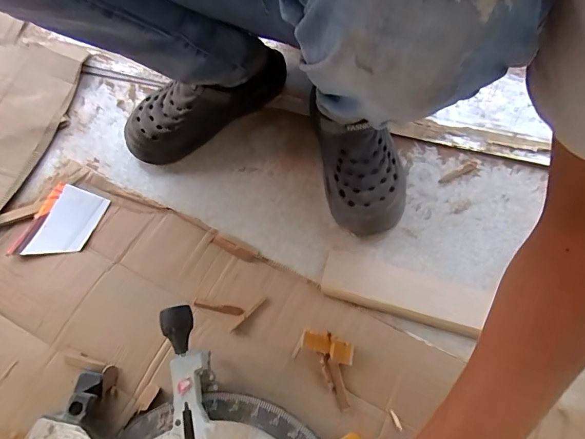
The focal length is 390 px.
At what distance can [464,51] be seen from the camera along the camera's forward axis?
211 mm

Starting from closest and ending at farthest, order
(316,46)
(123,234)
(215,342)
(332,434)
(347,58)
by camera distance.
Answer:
1. (347,58)
2. (316,46)
3. (332,434)
4. (215,342)
5. (123,234)

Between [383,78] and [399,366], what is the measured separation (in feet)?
1.387

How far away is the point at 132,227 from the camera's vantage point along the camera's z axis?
62.2 centimetres

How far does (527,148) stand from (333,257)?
1.235ft

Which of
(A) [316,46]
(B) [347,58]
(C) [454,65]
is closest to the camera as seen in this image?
(C) [454,65]

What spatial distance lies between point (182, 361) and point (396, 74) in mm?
399

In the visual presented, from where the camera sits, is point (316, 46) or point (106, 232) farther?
point (106, 232)

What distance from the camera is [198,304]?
1.886 ft

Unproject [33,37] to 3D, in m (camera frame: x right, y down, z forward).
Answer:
(-0.492, -0.346, 0.749)

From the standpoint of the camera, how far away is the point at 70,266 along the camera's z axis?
596mm

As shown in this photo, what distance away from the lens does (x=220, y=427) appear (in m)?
0.441

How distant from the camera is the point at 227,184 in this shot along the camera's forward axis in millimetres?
654

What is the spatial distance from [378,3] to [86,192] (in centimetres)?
58.0

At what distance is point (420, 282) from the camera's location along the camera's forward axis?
1.948 feet

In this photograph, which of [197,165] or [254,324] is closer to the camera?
[254,324]

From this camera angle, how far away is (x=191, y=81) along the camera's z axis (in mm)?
600

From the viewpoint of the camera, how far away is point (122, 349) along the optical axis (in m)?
0.549

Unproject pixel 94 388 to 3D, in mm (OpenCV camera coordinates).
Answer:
(-253, 217, 505)

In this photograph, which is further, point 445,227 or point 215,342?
point 445,227

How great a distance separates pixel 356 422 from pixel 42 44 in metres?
0.823

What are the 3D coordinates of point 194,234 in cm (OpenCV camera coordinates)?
(-15.4, 2.4, 61.9)

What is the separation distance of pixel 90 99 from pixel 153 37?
1.036ft
